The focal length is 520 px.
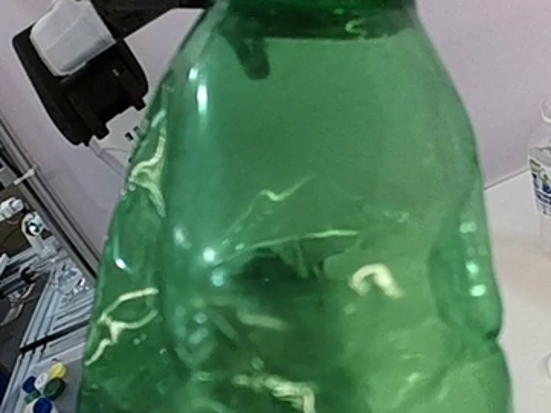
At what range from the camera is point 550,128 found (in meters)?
0.457

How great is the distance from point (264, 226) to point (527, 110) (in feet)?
2.530

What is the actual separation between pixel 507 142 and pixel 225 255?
0.774 meters

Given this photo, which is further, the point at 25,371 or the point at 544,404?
the point at 25,371

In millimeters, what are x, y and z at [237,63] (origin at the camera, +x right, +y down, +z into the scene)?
(-5, -18, 62)

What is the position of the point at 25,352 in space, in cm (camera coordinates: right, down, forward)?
(-48.7, 27.5, 90.0)

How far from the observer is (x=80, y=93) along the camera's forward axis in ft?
1.498

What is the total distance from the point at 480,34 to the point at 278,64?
0.689 m

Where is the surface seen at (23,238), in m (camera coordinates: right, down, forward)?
(-0.636, 0.074, 1.211)

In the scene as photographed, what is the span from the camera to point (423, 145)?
0.198 ft

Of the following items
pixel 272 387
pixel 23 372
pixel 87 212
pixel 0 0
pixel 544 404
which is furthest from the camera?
pixel 23 372

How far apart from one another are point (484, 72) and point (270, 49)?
704 mm

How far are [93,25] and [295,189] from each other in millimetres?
333

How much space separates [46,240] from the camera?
115.7cm

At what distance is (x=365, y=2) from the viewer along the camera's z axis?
0.065 metres

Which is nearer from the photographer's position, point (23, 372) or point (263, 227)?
point (263, 227)

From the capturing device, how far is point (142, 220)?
64 millimetres

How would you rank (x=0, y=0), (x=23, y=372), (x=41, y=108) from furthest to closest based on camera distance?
1. (x=23, y=372)
2. (x=41, y=108)
3. (x=0, y=0)

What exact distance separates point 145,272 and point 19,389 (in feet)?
2.981

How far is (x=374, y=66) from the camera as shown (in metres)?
0.062

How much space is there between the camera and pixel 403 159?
5.9 centimetres

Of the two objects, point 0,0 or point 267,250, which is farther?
point 0,0

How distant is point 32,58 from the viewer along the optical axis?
427 millimetres
